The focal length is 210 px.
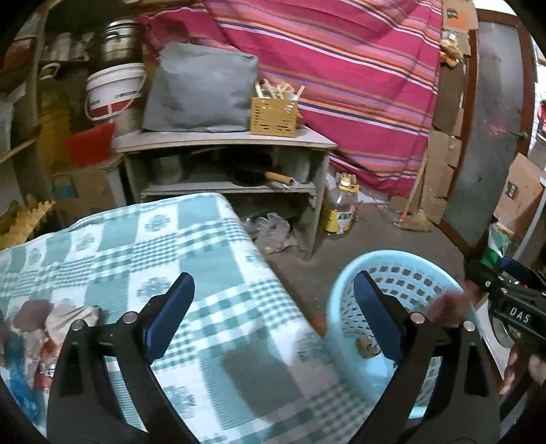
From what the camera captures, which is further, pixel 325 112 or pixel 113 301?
pixel 325 112

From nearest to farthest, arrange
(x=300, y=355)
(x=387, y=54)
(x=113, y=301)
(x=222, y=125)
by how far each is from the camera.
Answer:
1. (x=300, y=355)
2. (x=113, y=301)
3. (x=222, y=125)
4. (x=387, y=54)

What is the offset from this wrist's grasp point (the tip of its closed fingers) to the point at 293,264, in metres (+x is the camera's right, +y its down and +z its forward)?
(0.095, 0.183, 0.831)

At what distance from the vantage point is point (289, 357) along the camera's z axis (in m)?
0.176

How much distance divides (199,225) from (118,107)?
0.753m

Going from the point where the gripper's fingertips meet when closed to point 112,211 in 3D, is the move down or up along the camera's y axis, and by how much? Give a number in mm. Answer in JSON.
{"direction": "up", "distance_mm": 46}

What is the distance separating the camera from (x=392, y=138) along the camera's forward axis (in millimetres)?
1093

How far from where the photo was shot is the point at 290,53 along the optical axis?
2.496 ft

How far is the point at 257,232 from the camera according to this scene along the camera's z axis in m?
0.945

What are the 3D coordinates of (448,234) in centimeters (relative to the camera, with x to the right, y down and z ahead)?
(134.4, 13.2, 120.2)

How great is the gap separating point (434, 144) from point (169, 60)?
1.703 m

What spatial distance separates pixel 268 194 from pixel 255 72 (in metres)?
0.570

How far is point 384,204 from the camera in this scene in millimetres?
1490

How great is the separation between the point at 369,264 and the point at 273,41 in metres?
0.984

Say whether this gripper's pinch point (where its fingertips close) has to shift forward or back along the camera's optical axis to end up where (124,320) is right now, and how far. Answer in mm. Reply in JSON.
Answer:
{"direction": "back", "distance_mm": 70}

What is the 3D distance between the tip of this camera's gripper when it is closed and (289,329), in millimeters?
113

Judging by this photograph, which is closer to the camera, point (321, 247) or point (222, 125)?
point (222, 125)

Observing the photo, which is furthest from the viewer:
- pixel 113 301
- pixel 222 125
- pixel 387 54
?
pixel 387 54

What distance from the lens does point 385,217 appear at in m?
1.372

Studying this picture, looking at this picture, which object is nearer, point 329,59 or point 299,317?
point 299,317

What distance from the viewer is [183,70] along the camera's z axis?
56.0 centimetres

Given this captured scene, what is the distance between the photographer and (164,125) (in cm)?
73.1

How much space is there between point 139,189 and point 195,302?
67.4cm

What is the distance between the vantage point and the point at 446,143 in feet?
3.594

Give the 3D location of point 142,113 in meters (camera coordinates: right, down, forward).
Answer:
(-0.593, -0.470, 0.736)

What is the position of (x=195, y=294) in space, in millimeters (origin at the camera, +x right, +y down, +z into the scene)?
(-95, 94, 234)

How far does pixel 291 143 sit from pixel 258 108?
0.166 meters
